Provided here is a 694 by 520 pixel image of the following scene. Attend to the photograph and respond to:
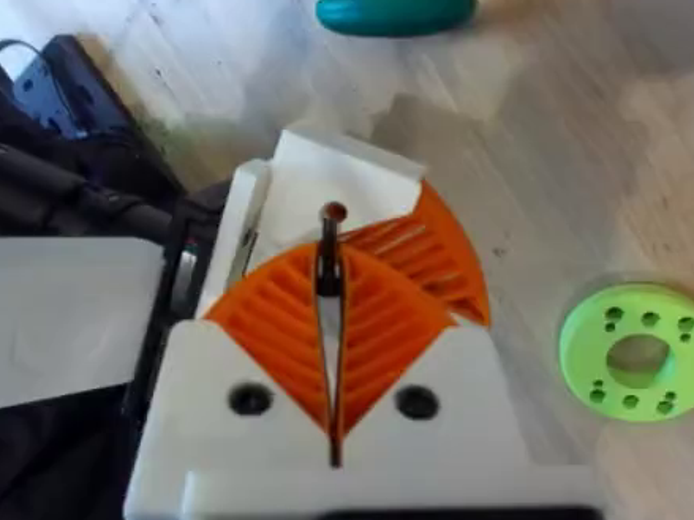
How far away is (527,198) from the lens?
1.196ft

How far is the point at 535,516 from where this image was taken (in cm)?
9.0

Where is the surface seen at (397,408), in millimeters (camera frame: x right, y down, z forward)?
(10, 30, 117)

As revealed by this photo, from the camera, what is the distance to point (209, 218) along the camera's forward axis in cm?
20.5

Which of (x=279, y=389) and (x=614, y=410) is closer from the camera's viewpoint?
(x=279, y=389)

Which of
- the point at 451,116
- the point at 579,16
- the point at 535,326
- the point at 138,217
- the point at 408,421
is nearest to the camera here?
the point at 408,421

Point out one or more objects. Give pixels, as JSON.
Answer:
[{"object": "screw", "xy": [331, 217]}]

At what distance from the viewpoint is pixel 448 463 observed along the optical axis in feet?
0.342

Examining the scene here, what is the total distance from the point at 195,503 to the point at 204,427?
22 millimetres

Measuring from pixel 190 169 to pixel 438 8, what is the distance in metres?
0.207

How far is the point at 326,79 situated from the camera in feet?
1.221

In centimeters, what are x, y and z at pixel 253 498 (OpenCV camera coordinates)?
(-1.5, 3.8, 9.1)

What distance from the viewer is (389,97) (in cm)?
36.6

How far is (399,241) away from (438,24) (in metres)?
0.171

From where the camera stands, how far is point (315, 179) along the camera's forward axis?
20.4 centimetres

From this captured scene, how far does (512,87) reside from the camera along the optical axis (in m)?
0.345

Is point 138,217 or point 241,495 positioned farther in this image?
point 138,217

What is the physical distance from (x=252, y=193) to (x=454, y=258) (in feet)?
0.248
